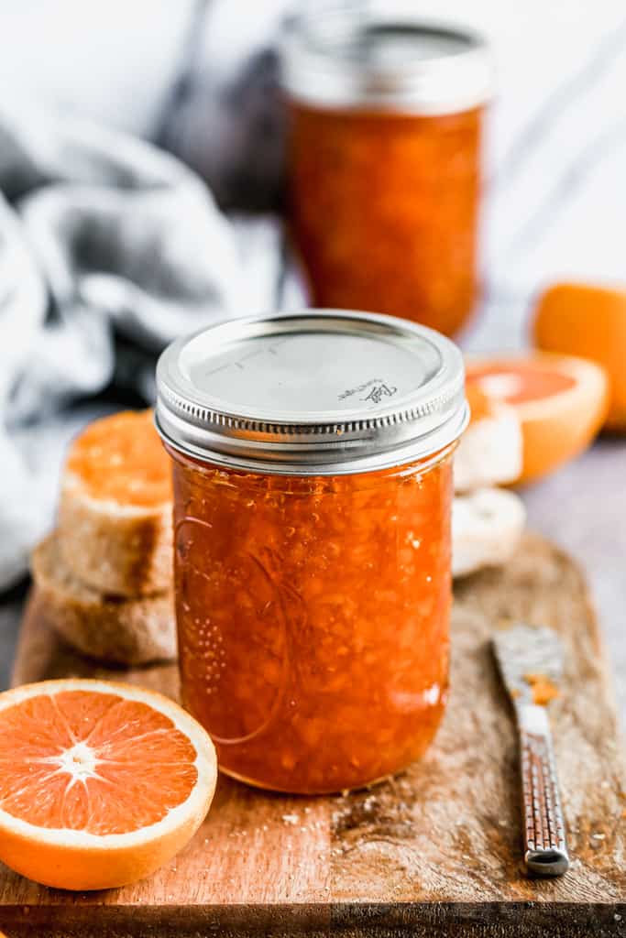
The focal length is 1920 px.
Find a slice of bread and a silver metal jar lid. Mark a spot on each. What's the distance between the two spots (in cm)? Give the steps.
Slice of bread: pixel (118, 507), depth ~ 60.9 cm
Silver metal jar lid: pixel (311, 394), depth ~ 53.5 cm
Difference in the image plane ~ 6.9 cm
Depth difference = 60.9 - 53.5 = 7.4 cm
Distance = sqrt(difference in the image plane**2 + depth difference**2) = sqrt(6.9**2 + 7.4**2) = 10.1 cm
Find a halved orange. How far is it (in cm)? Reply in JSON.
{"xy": [546, 403], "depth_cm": 73.4}
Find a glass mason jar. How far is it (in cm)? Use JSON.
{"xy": [314, 539], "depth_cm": 53.0}
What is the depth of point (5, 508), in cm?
67.0
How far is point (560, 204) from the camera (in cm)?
93.0
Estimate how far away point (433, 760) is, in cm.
58.4
